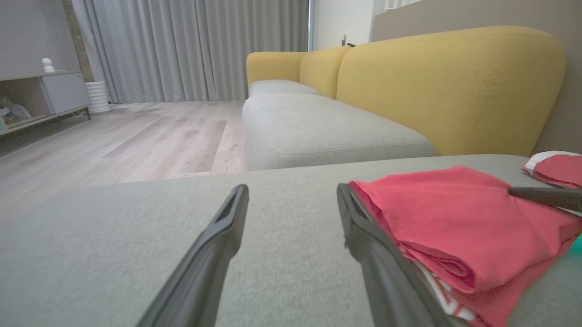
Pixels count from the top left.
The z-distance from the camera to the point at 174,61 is 309.1 centimetres.
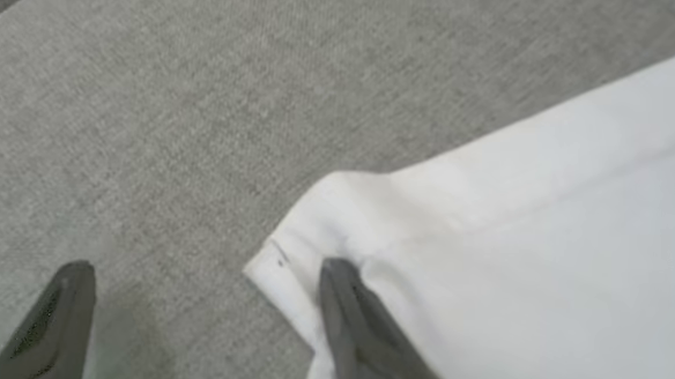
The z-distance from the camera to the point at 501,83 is 12.6 centimetres.
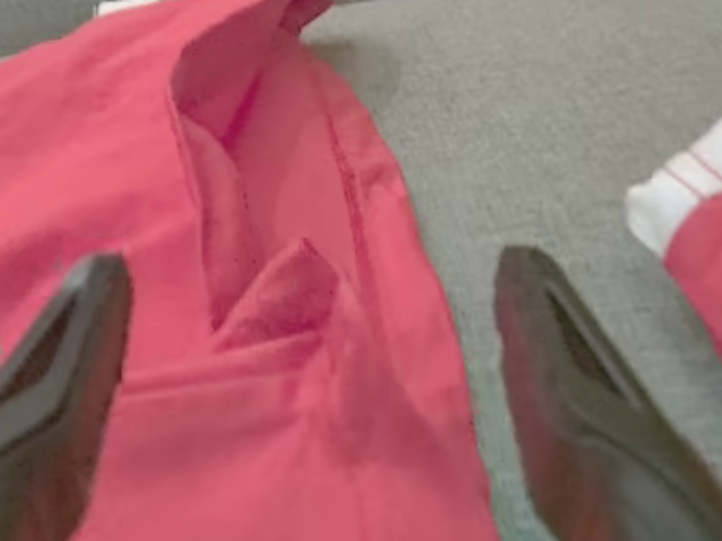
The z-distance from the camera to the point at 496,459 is 14.9 centimetres.
